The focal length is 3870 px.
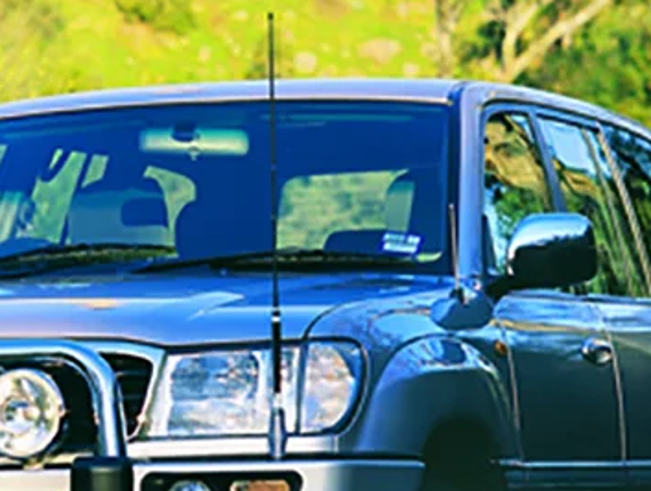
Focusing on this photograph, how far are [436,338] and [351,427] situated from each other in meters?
0.63

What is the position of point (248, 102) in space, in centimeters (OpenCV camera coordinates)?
(-24, -43, 1181)

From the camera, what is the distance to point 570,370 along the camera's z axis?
11763 mm

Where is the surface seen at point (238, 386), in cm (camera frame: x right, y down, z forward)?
(-23, 37, 1006)

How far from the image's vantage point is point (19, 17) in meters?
47.4

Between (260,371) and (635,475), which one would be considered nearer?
(260,371)

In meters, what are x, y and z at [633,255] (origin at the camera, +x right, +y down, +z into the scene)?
(1.03, 0.03, 13.00)

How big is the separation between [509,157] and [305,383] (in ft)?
6.78

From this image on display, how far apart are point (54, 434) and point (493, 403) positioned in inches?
59.2

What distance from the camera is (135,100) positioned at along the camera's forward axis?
12.1 meters

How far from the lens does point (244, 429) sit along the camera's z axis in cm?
1004

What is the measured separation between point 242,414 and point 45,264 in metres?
1.48

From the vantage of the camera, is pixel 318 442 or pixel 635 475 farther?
pixel 635 475

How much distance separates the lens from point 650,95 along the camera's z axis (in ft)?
192

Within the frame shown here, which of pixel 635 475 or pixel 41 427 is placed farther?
pixel 635 475

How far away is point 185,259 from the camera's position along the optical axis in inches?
440

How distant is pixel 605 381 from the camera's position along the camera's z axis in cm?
1206

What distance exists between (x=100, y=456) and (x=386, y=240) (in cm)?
162

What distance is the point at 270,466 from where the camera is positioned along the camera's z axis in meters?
9.93

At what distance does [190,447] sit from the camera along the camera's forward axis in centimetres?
1002

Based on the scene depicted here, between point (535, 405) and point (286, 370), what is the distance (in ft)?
4.93
